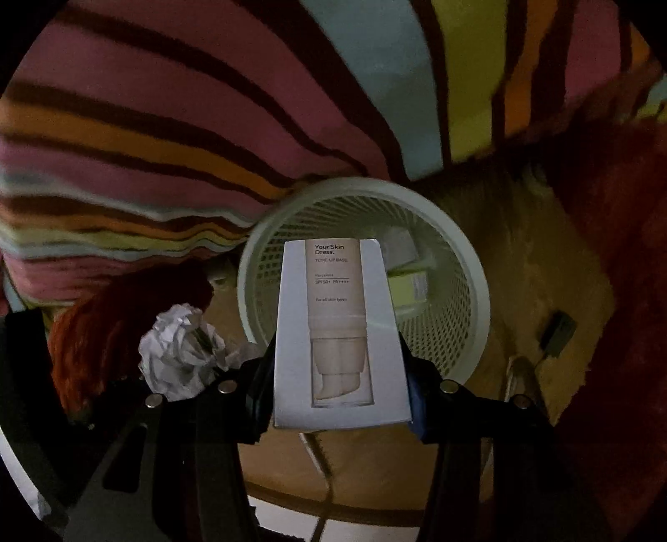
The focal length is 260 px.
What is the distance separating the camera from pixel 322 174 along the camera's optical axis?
161mm

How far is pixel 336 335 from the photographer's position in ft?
0.299

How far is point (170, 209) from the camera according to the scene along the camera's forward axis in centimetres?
13.8

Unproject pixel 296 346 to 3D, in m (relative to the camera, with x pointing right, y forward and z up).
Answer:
(-0.015, 0.088, -0.026)

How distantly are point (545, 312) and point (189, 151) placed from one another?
20.09 inches

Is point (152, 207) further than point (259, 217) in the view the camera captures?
No

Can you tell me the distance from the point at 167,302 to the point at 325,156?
1.085ft

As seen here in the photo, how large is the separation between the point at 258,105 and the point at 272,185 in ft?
0.235

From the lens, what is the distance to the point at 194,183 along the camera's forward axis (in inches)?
4.75

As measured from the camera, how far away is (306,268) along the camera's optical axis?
0.357ft

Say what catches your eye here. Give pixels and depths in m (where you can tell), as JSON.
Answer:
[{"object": "white cable", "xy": [316, 456]}, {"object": "paper ball", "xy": [179, 354], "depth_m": 0.112}]

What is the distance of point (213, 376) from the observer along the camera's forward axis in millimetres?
117

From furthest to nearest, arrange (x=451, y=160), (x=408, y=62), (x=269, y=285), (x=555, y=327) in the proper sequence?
(x=555, y=327)
(x=269, y=285)
(x=451, y=160)
(x=408, y=62)

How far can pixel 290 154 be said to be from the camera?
4.79 inches

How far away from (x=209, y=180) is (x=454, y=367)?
24.6 centimetres

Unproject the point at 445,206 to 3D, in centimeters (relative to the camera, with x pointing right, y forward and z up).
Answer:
(16.9, 37.0, 10.5)

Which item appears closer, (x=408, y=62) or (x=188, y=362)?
(x=408, y=62)

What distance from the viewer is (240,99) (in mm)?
74
